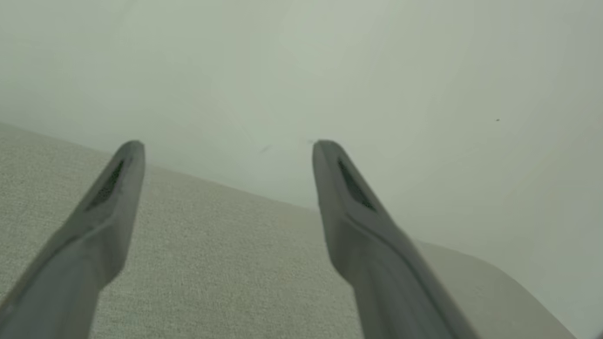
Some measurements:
Tell me the distance from the viewpoint to the point at (143, 125). Use cm. -> 55.8 cm
From the point at (327, 76), how far is the point at (143, 125)? Use cm. -> 27.6 cm
what depth is the point at (552, 164) at
Use cm. -> 90.2 cm
is the camera less than 40 cm away from the point at (327, 76) -> no
Need depth of the point at (493, 124) from the camera. Use cm. -> 79.4 cm
